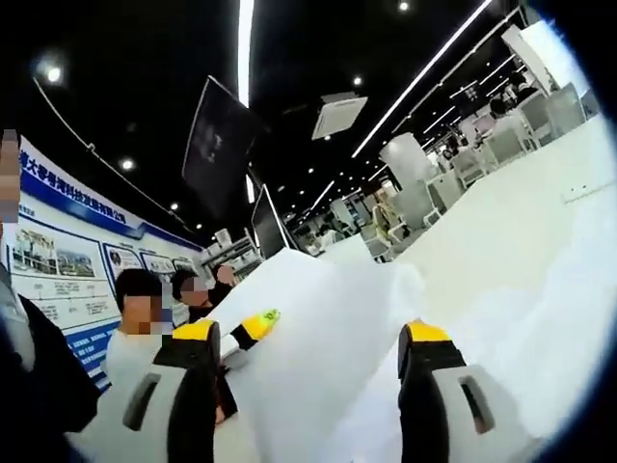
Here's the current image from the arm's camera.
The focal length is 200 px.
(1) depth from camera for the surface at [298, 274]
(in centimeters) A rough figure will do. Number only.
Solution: 28
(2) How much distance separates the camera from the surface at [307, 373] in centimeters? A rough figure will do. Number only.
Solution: 16
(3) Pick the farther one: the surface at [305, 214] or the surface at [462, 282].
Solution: surface at [305, 214]
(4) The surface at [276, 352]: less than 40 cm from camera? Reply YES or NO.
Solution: YES
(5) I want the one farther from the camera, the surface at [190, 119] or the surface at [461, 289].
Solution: surface at [190, 119]
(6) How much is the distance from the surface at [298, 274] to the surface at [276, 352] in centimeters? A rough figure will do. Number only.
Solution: 12
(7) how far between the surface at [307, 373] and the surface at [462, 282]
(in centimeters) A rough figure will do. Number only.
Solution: 23
